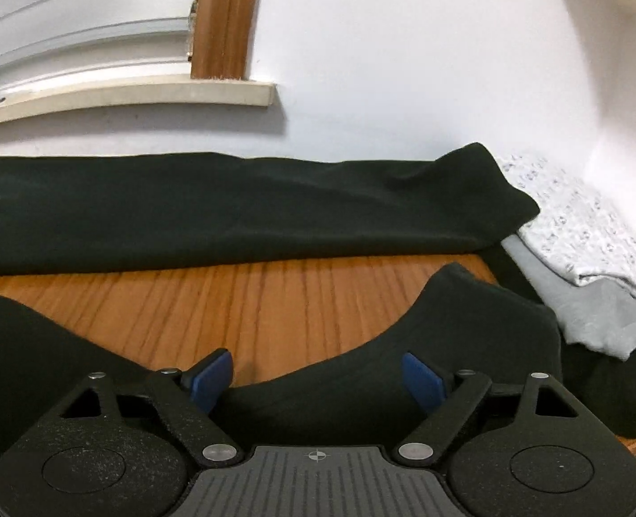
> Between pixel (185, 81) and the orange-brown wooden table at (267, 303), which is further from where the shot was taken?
Looks like pixel (185, 81).
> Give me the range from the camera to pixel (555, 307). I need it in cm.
Somewhere near 24.7 centimeters.
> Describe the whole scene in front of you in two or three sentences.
Dark fabric is spread over an orange-brown wooden surface, with one long strip lying across the back and more dark cloth nearer to me. On the right are a grey cloth and a white patterned cloth, and behind everything is a white wall with a pale ledge and a piece of brown wood at the upper left. My black gripper with two blue-tipped fingers is at the bottom of the view.
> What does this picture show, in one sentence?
It shows dark cloth laid out on a wooden surface against a white wall, with grey and white patterned fabric on the right and a gripper with blue fingertips in the foreground.
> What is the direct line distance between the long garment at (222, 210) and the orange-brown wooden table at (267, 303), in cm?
My estimate is 11.9 centimeters.
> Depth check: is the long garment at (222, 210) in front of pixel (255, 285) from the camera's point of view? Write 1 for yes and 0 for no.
0
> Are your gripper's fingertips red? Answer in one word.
No
